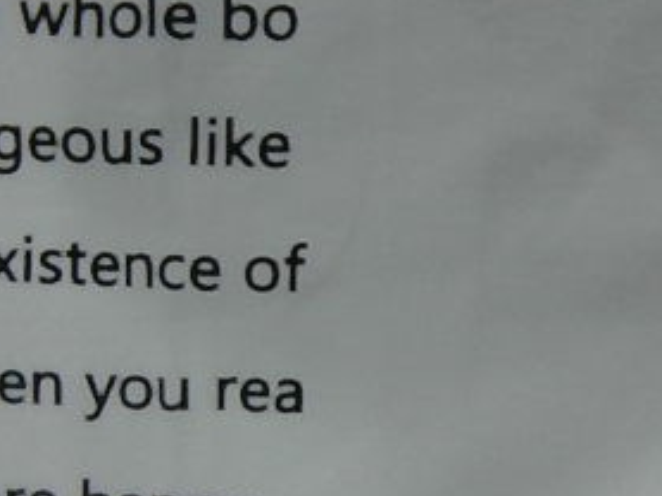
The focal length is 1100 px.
**Question:** Distance of the spot at pixel 477,218 from the lens (inches)? Say it as you would aloud.
**Answer:** Eight inches

**Question:** Find the distance between the spot at pixel 436,261 and the camera. (in inches) Say it as you would aloud.
**Answer:** Eight inches

**Question:** From the camera, how far is the spot at pixel 284,113 (inches)? Say it as you would aloud.
**Answer:** Eight inches

**Question:** What's the depth to the spot at pixel 117,439 (inches)? Say it as you would aloud.
**Answer:** Eight inches

**Question:** Between the spot at pixel 117,439 and the spot at pixel 436,261, what's the distance (inches)? Say it as you would aloud.
**Answer:** Three inches

**Question:** Where along the depth axis is the spot at pixel 627,13, counting from the camera (inches)? Say it as you would aloud.
**Answer:** Seven inches

**Question:** Is the spot at pixel 110,72 less than 6 inches out from the lens? (Y/N)
**Answer:** N

